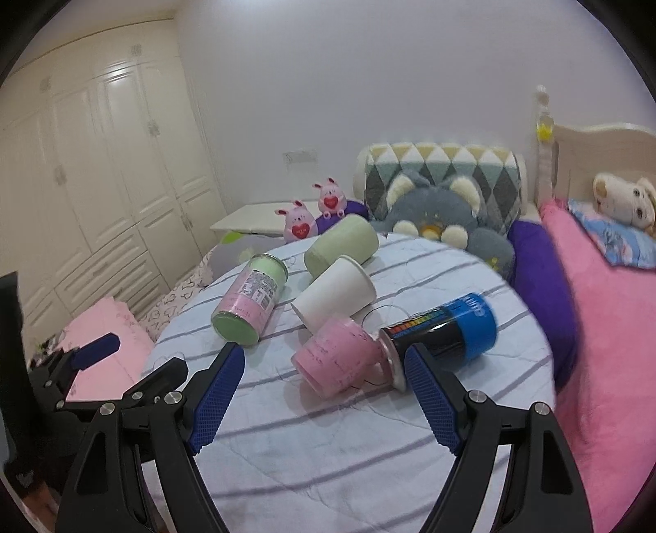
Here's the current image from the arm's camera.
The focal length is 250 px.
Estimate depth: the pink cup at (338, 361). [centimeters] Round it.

21 centimeters.

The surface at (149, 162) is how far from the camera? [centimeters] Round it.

139 centimeters.

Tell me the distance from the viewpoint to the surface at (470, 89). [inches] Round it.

27 inches.

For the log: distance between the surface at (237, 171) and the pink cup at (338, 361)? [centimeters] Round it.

189 centimeters.

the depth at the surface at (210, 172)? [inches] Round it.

73 inches.

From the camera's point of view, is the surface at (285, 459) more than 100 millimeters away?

Yes.

